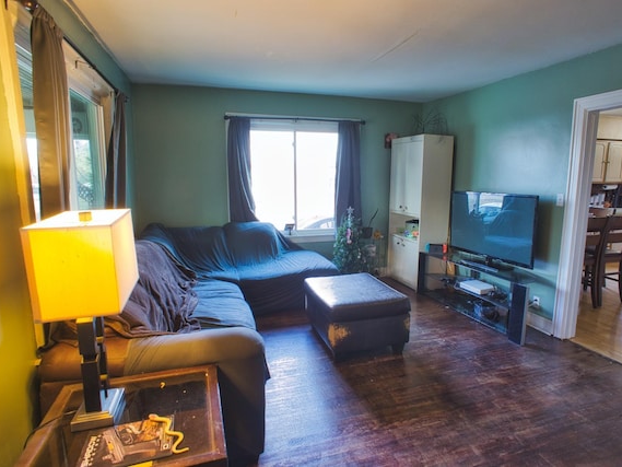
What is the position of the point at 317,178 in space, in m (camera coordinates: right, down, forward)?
(0.09, -0.73, 4.68)

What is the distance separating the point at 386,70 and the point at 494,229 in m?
1.89

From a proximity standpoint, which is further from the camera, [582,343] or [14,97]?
[582,343]

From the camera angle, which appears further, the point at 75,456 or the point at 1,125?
the point at 1,125

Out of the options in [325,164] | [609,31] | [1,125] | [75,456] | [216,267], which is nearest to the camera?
[75,456]

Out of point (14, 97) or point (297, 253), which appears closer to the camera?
point (14, 97)

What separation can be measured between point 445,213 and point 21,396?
4.13 m

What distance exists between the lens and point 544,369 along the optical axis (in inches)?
100

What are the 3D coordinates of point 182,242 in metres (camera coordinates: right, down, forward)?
(-1.41, 0.10, 3.95)

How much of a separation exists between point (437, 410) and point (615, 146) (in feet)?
18.7

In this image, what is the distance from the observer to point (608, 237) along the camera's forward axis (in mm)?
3667

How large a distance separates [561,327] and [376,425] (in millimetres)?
2109

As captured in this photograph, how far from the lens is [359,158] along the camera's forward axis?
4.63 metres

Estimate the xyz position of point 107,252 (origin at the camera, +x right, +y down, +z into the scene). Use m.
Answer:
(-0.60, 0.05, 1.07)

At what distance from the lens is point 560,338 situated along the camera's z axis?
3019 mm

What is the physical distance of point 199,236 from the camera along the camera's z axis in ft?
13.2

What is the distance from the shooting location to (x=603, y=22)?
2.17 metres

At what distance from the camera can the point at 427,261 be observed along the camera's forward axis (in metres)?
4.30

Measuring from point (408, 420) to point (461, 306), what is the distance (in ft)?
6.65

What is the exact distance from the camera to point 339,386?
238cm

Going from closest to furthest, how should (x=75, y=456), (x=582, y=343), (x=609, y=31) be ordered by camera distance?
(x=75, y=456) < (x=609, y=31) < (x=582, y=343)

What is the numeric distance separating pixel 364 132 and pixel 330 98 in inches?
24.8

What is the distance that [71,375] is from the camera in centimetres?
148
